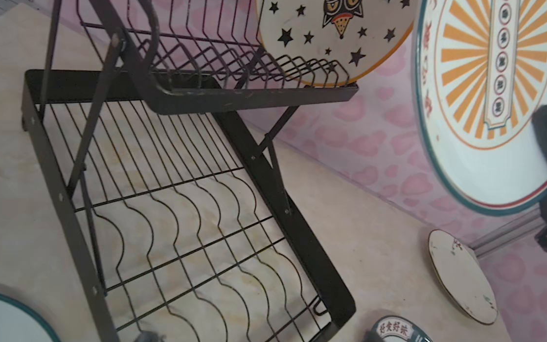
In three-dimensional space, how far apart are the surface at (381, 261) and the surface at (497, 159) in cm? ~44.9 cm.
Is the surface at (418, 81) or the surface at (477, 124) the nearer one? The surface at (418, 81).
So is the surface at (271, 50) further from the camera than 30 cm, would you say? Yes.
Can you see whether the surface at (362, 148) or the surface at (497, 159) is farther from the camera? The surface at (362, 148).
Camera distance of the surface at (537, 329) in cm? ~77.0 cm.
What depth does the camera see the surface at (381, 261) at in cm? ~64.9 cm.
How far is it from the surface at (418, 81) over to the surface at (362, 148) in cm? ~56.3 cm.
